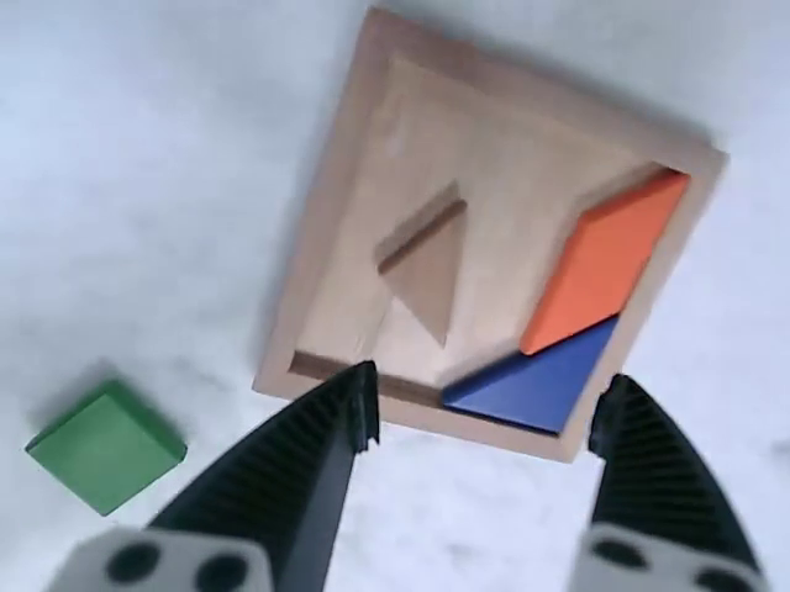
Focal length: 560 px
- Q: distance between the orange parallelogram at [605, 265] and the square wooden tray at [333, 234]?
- 3.5 inches
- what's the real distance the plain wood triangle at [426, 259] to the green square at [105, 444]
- 4.6 inches
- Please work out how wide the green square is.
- 1.4 inches
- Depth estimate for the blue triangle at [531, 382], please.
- 7.8 inches
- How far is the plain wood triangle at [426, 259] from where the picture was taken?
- 7.0 inches
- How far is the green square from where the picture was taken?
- 6.9 inches
